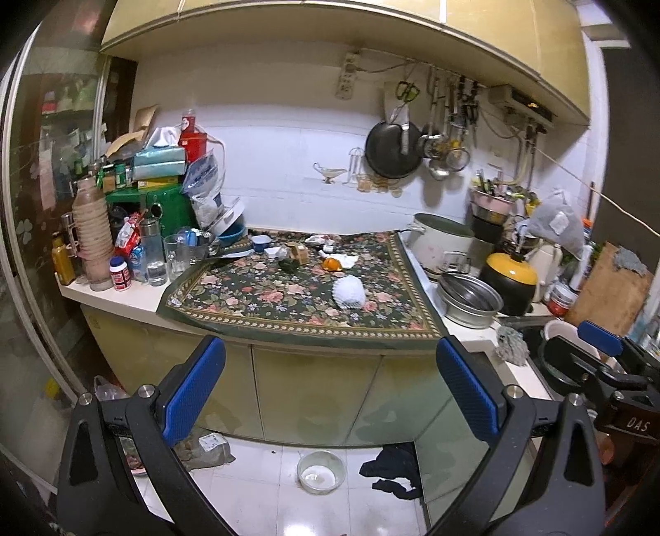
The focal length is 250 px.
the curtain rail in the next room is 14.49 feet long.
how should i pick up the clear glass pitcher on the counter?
by its handle, gently

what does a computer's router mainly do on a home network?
passes data between devices and the internet

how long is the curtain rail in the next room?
the curtain rail in the next room is 14.49 feet long.

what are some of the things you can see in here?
there's a floral cloth, a frying pan, some ladles, a big white pot, a yellow and black kettle, a stack of cups and a bowl on the floor.

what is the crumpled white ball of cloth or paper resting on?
it's on the dark floral cloth that covers the counter.

How far from the camera would you say the green box at (165, 210) is? Tell me briefly.
About 64 cm from the camera.

